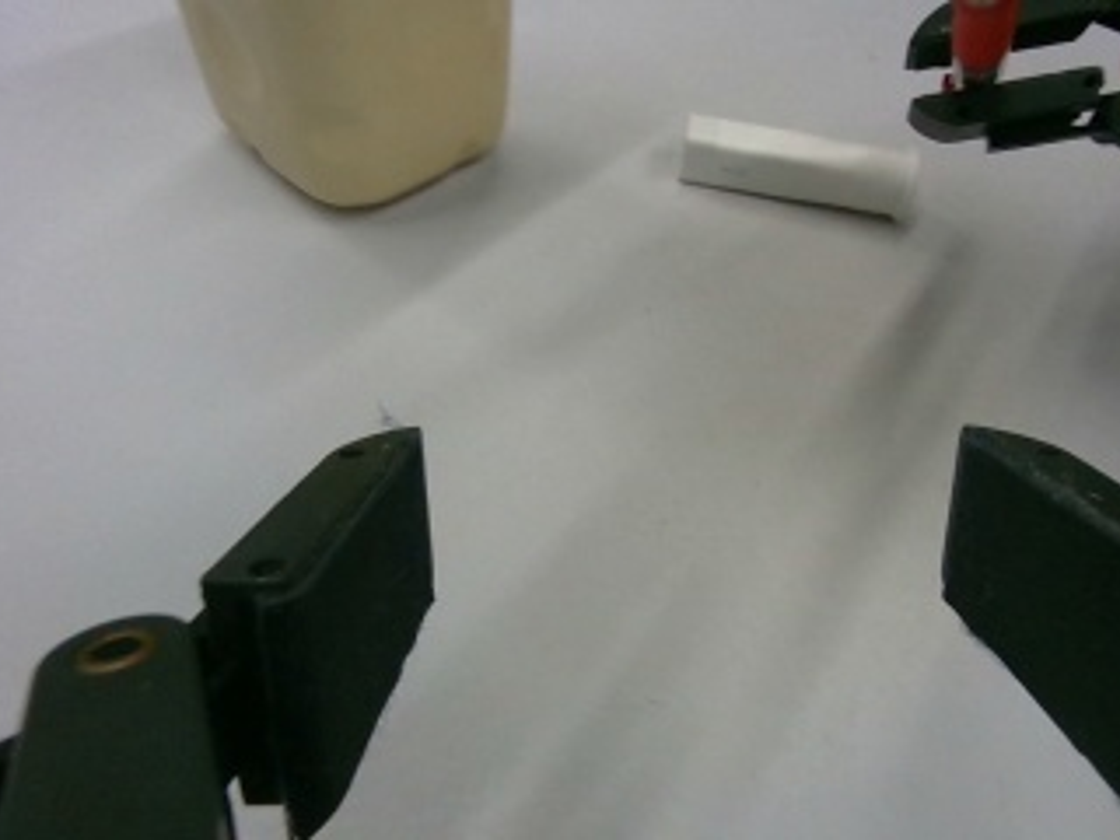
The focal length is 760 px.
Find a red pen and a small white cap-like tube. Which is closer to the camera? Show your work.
Red pen: at (978, 43), depth ≈ 17.6 cm
Small white cap-like tube: at (750, 159), depth ≈ 28.6 cm
Depths: 17.6 < 28.6
Answer: red pen
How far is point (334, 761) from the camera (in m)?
0.073
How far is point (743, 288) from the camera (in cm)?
26.7
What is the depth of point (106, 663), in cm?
6.3
